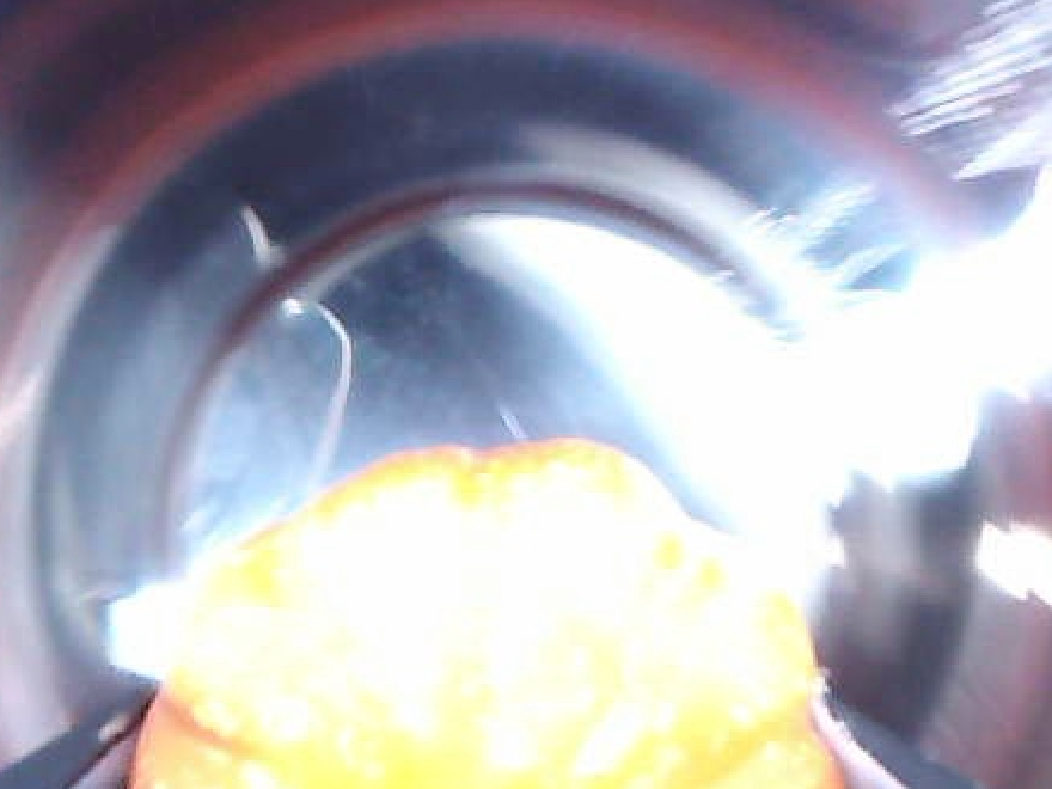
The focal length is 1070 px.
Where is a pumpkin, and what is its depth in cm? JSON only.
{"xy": [486, 751], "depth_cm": 10.1}
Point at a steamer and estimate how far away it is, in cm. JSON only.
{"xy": [417, 343], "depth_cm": 21.2}
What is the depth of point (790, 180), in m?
0.194
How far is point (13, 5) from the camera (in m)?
0.140
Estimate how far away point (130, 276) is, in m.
0.182
